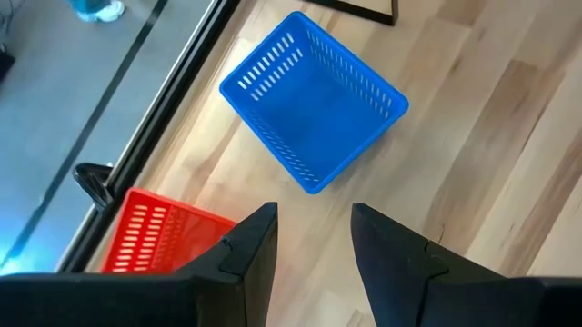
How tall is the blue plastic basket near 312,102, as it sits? 54 mm.
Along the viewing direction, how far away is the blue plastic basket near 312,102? 327 mm.
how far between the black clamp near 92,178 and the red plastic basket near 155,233 115 mm.
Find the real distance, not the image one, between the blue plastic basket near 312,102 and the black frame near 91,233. 322 mm.
